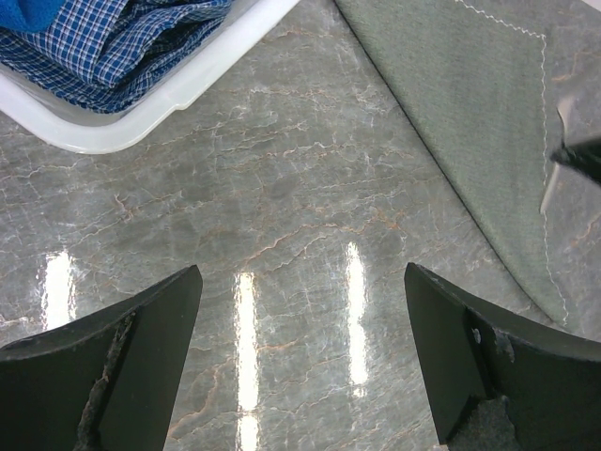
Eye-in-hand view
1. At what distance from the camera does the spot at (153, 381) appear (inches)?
4.1 in.
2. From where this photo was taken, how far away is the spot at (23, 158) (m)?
0.259 m.
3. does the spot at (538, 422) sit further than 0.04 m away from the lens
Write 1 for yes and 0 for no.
1
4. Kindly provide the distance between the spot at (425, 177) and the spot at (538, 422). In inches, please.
15.9 in.
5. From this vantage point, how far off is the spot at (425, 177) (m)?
0.445 m.
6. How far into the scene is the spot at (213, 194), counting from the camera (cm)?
32.3 cm.
